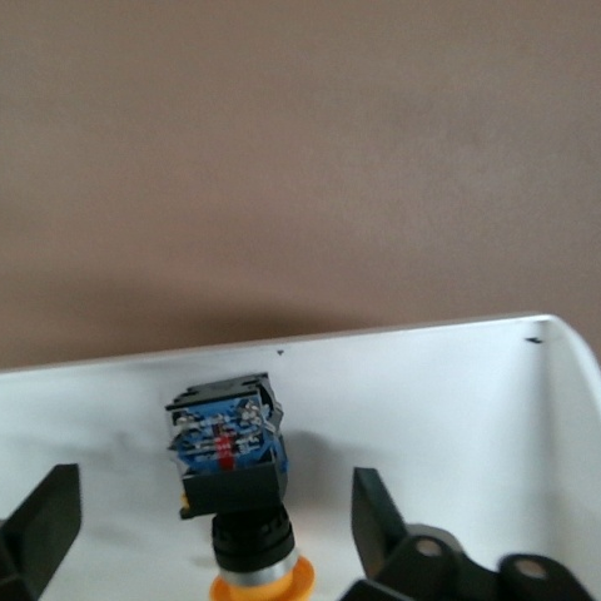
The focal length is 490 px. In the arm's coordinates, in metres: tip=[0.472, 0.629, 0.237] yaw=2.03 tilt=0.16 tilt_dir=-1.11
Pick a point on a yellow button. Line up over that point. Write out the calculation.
Yellow button: at (231, 463)
Where the gripper would land: (227, 462)
Error right in the picture ≈ 0.000 m
Error up in the picture ≈ -0.001 m
Picture right, in the arm's axes = (cos(yaw), sin(yaw)) = (cos(2.03), sin(2.03)) = (-0.443, 0.896)
Picture up, in the arm's axes = (-sin(yaw), cos(yaw)) = (-0.896, -0.443)
Move = error right × picture right + error up × picture up = 0.000 × (-0.443, 0.896) + (-0.001) × (-0.896, -0.443) = (0.001, 0.000) m
Goal = tip + move = (0.472, 0.629) + (0.001, 0.000) = (0.473, 0.629) m
Length of the move = √(0.001² + 0.000²) = 0.001 m
Already lined up (within 0.02 m)? 0.001 < 0.02, so yes
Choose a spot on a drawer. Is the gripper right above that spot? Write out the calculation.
Drawer: at (412, 336)
Where the gripper would land: (227, 462)
Error right in the picture ≈ 0.066 m
Error up in the picture ≈ 0.044 m
Picture right, in the arm's axes = (cos(yaw), sin(yaw)) = (cos(2.03), sin(2.03)) = (-0.443, 0.896)
Picture up, in the arm's axes = (-sin(yaw), cos(yaw)) = (-0.896, -0.443)
Move = error right × picture right + error up × picture up = 0.066 × (-0.443, 0.896) + 0.044 × (-0.896, -0.443) = (-0.069, 0.040) m
Goal = tip + move = (0.472, 0.629) + (-0.069, 0.040) = (0.403, 0.669) m
Length of the move = √((-0.069)² + 0.040²) = 0.080 m
Lined up (within 0.02 m)? 0.080 ≥ 0.02, so no
